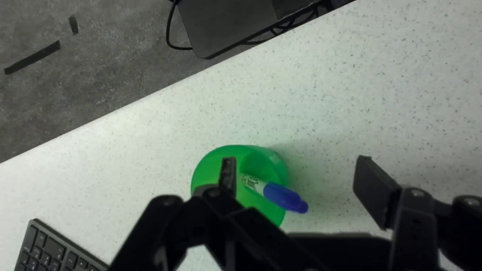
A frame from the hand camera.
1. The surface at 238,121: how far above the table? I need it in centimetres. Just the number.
0.0
